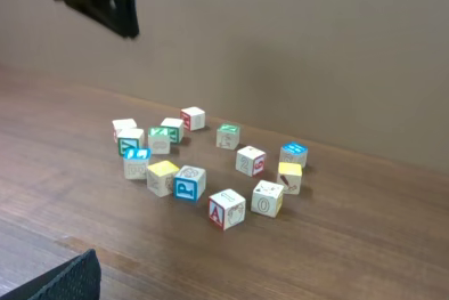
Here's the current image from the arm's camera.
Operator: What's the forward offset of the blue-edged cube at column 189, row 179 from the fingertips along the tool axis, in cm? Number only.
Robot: 30
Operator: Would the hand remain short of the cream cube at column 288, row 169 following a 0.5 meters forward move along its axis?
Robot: no
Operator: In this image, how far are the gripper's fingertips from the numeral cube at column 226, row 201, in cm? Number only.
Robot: 31
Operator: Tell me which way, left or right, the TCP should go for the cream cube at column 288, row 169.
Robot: right
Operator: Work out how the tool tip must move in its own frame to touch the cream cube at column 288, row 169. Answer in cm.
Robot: 1 right, 16 down, 35 forward
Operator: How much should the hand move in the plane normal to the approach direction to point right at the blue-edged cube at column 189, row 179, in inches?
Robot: 4 left, 6 down
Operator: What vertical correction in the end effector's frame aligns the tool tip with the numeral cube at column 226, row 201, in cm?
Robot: 16 down
